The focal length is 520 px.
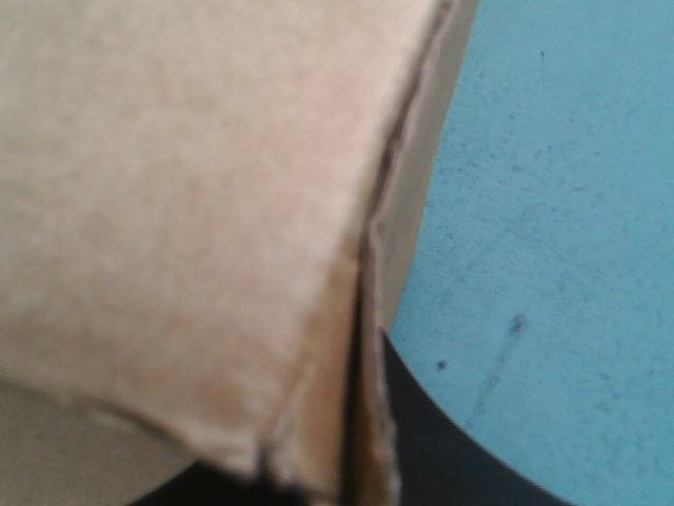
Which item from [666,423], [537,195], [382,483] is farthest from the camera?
[537,195]

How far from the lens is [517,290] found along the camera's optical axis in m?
0.23

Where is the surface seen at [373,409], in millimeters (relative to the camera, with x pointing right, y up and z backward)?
(6, -30, -85)

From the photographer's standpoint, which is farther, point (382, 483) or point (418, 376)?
point (418, 376)

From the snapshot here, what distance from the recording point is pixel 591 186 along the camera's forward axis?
0.805ft

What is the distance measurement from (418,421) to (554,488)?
16.0 centimetres

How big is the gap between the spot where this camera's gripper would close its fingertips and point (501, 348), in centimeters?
12.3

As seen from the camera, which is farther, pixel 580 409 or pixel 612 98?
pixel 612 98

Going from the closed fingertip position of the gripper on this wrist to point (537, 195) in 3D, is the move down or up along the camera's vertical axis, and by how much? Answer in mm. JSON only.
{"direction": "up", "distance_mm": 47}

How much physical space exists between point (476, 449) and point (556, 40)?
0.837ft

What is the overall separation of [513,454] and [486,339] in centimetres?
4.5

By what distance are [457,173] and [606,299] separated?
8.5cm

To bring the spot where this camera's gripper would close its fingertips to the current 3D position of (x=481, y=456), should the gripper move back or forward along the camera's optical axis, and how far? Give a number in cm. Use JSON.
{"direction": "back", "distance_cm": 5.1}

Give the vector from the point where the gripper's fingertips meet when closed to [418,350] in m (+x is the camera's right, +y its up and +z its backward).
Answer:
(0.034, -0.020, -0.102)

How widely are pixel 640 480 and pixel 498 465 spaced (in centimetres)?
17.9

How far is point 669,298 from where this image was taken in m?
0.23

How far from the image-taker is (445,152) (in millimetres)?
254

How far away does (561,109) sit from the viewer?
0.850 ft

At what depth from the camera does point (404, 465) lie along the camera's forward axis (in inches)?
2.67

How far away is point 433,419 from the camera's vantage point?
8.1 cm

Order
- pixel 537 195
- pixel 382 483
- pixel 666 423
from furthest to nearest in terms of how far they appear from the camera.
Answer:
pixel 537 195 > pixel 666 423 > pixel 382 483

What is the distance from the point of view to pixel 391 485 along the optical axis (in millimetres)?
64

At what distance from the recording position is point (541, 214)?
0.24 metres

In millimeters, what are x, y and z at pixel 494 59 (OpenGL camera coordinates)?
(82, 87, -270)

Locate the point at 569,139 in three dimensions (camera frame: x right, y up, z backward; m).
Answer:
(0.113, 0.043, -0.254)

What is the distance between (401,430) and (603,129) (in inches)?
8.97
